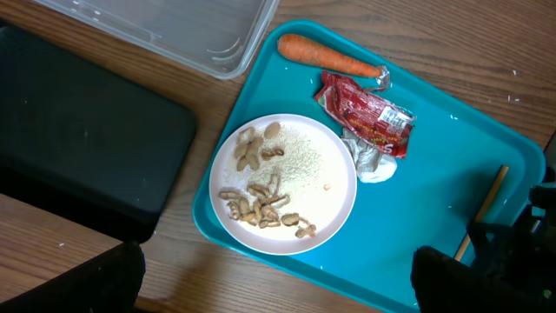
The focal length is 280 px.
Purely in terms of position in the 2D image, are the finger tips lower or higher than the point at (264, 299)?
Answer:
Higher
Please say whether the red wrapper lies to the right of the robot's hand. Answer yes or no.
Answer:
Yes
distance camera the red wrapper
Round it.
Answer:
0.35 m
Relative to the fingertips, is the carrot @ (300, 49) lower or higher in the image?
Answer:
Higher
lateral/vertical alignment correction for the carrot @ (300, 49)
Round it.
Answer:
0.02 m to the right; 0.04 m up
